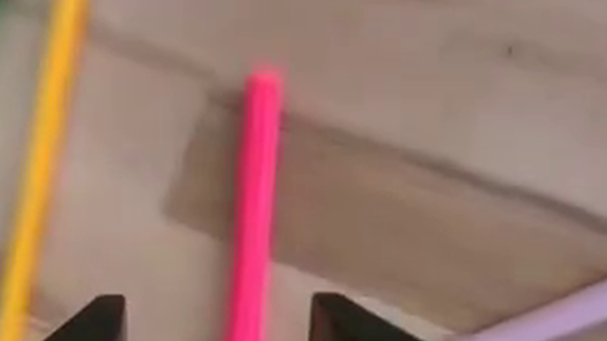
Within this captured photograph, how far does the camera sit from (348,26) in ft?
0.661

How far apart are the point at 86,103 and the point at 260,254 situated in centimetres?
6.3

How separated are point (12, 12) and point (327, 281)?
0.375 ft

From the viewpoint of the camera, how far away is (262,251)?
0.683 feet

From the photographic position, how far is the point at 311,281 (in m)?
0.214

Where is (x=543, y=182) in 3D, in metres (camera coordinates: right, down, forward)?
(0.061, 0.003, 0.212)

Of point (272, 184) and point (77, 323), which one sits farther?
point (272, 184)

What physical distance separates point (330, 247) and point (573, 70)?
7.6cm

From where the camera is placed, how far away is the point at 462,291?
0.217 meters

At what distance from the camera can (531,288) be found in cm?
21.8

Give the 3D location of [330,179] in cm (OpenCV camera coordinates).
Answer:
(0.6, 0.3, 20.9)

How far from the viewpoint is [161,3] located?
0.198 meters

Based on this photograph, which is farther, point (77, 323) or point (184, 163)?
point (184, 163)

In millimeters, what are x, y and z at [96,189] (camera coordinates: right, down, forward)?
(-58, 5, 206)

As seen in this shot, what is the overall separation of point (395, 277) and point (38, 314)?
103mm

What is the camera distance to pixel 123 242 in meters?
0.210

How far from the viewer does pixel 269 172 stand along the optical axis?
0.204 m

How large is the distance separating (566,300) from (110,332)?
6.27 inches

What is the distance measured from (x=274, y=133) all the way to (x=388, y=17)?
0.134ft

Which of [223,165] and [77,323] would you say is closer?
[77,323]

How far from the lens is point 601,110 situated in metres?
0.209
